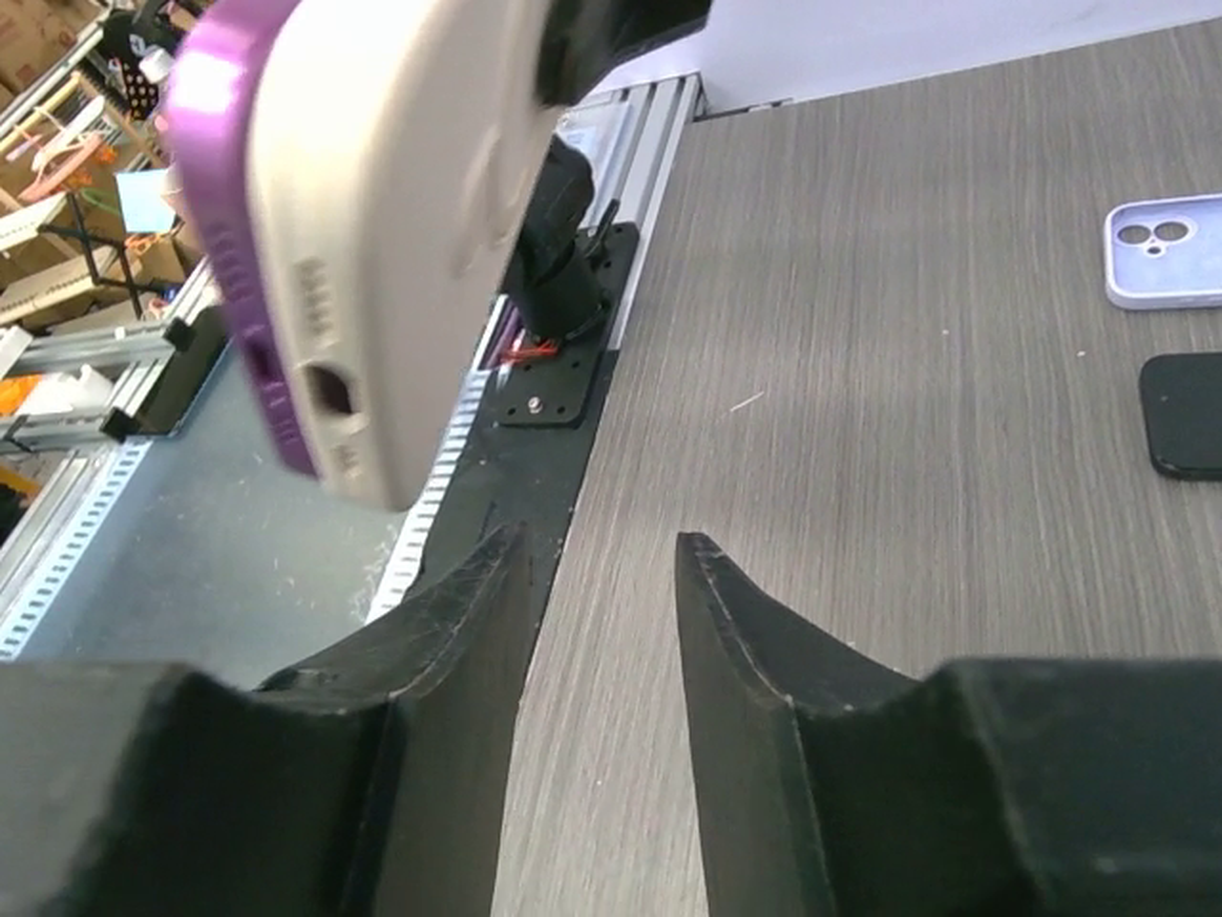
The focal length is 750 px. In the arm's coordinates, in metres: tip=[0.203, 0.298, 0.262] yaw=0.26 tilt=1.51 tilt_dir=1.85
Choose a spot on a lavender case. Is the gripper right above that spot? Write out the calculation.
Lavender case: at (222, 56)
Going straight down, the gripper lands at: (599, 548)
Error right in the picture ≈ 0.004 m
Error up in the picture ≈ -0.009 m (measured in the arm's xy plane; from this camera angle, the point appears above the landing spot)
Picture right, in the arm's axes = (cos(yaw), sin(yaw)) = (cos(0.26), sin(0.26)) = (0.966, 0.257)
Picture up, in the arm's axes = (-sin(yaw), cos(yaw)) = (-0.257, 0.966)
Move = error right * picture right + error up * picture up = 0.004 * (0.966, 0.257) + (-0.009) * (-0.257, 0.966) = (0.006, -0.008) m
New position = tip + move = (0.203, 0.298) + (0.006, -0.008) = (0.209, 0.290) m
Length of the move = sqrt(0.006^2 + (-0.008)^2) = 0.010 m
Lined up (within 0.02 m)? 0.010 < 0.02, so yes
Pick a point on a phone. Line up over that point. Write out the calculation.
Phone: at (1180, 383)
Going straight down, the gripper lands at: (599, 548)
Error right in the picture ≈ 0.226 m
Error up in the picture ≈ 0.177 m
Picture right, in the arm's axes = (cos(yaw), sin(yaw)) = (cos(0.26), sin(0.26)) = (0.966, 0.257)
Picture up, in the arm's axes = (-sin(yaw), cos(yaw)) = (-0.257, 0.966)
Move = error right * picture right + error up * picture up = 0.226 * (0.966, 0.257) + 0.177 * (-0.257, 0.966) = (0.173, 0.229) m
New position = tip + move = (0.203, 0.298) + (0.173, 0.229) = (0.376, 0.527) m
Length of the move = sqrt(0.173^2 + 0.229^2) = 0.287 m
Lined up before moving (within 0.02 m)? 0.287 >= 0.02, so no
